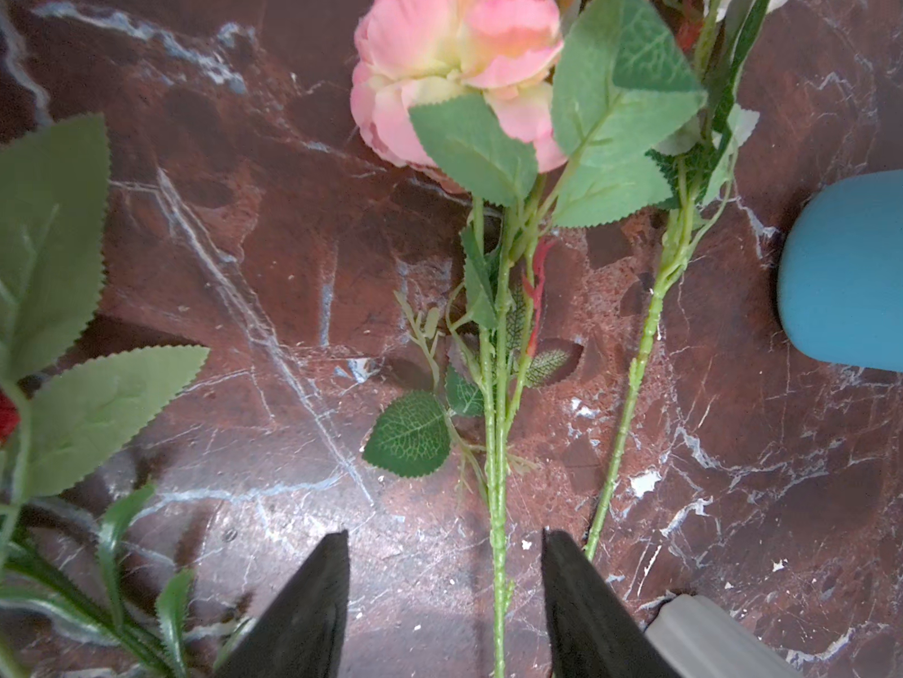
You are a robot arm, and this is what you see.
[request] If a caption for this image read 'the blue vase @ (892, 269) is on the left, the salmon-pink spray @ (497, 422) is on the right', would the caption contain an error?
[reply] yes
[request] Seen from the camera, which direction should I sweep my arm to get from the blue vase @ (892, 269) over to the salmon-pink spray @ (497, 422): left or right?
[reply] left
